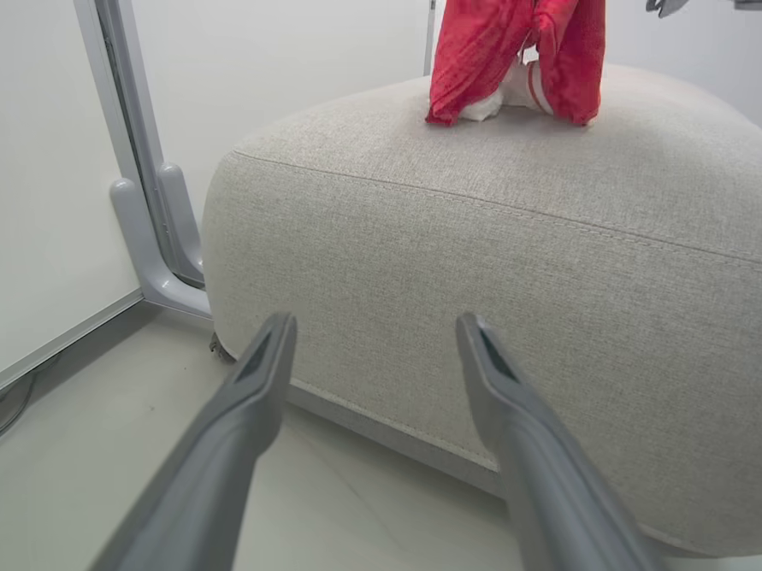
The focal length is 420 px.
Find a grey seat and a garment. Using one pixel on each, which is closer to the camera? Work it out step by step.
Grey seat: pixel (680, 276), depth ≈ 23.7 cm
Garment: pixel (493, 28), depth ≈ 28.2 cm
Depths: 23.7 < 28.2
Closer to the camera: grey seat
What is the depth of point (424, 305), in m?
0.304
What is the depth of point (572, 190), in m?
0.271
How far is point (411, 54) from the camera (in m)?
1.263
